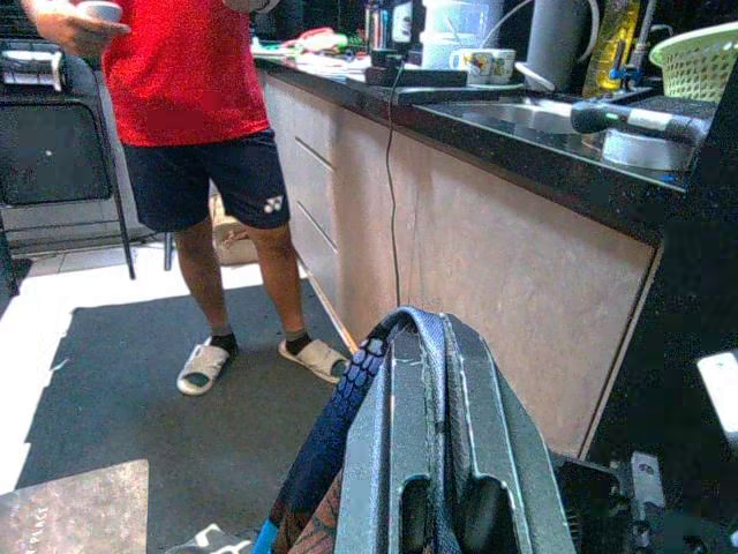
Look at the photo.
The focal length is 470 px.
Input: The long wooden-fronted kitchen counter at <506, 244> is less than 110 cm from camera, true? Answer yes or no. Answer "null" if you can't see it.
Output: Yes.
Input: Estimate, in the real 3D scene, the distance from the point at <191, 517> to the point at <217, 331>.
Output: About 49.9 cm.
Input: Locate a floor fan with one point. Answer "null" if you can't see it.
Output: null
